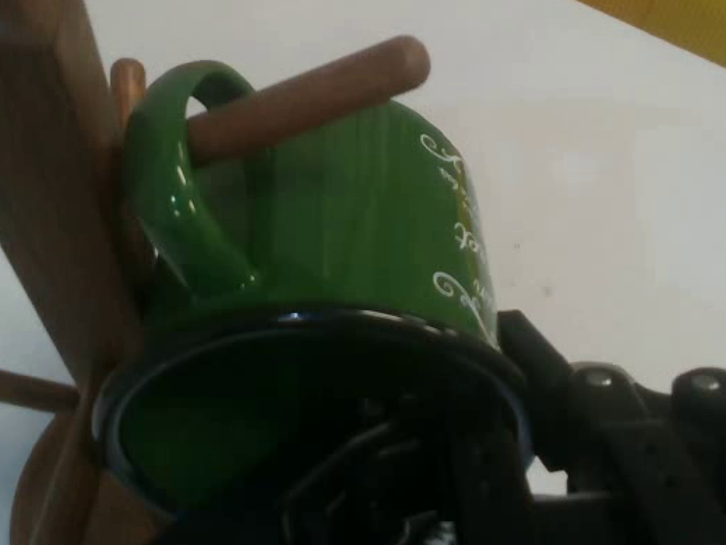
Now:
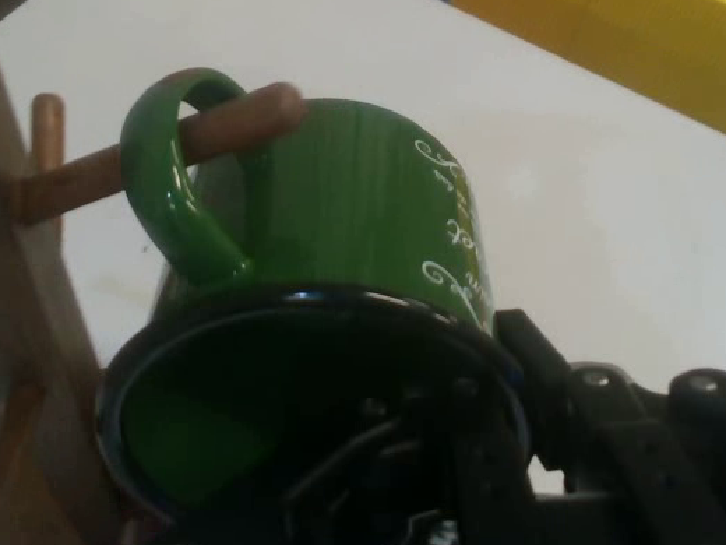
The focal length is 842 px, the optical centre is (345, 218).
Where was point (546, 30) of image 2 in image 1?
[618, 5]
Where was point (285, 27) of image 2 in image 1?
[352, 0]
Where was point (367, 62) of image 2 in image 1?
[438, 36]
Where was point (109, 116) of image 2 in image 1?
hidden
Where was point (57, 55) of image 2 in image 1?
[122, 30]
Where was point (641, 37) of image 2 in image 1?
[720, 11]
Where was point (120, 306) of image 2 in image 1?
hidden
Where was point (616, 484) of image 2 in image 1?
on the gripper
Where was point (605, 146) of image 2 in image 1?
[692, 124]
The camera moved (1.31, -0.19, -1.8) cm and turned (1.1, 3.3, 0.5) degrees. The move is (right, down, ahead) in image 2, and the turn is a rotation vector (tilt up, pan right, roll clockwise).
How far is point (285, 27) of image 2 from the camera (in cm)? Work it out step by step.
Same point in image 1: (352, 0)
Lens distortion: small
With the camera's turn undone = (352, 0) rotated by (-1.1, -3.3, -0.5) degrees = (302, 17)
Shift in x = 302 - 285 = 17 px
Pixels from centre = 302 - 345 = -43 px
Depth = (focal length * move right - pixels from centre * move ahead) / shift = (842 * 1.31 - (-43) * (-1.8)) / 17 = (1103.02 - 77.4) / 17 = 1025.62 / 17 = 60.3 cm
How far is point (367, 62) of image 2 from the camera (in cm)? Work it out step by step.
Same point in image 1: (438, 36)
Lens distortion: small
With the camera's turn undone = (438, 36) rotated by (-1.1, -3.3, -0.5) degrees = (387, 53)
Shift in x = 387 - 367 = 20 px
Pixels from centre = 387 - 345 = 42 px
Depth = (focal length * move right - pixels from centre * move ahead) / shift = (842 * 1.31 - 42 * (-1.8)) / 20 = (1103.02 - (-75.6)) / 20 = 1178.62 / 20 = 58.9 cm
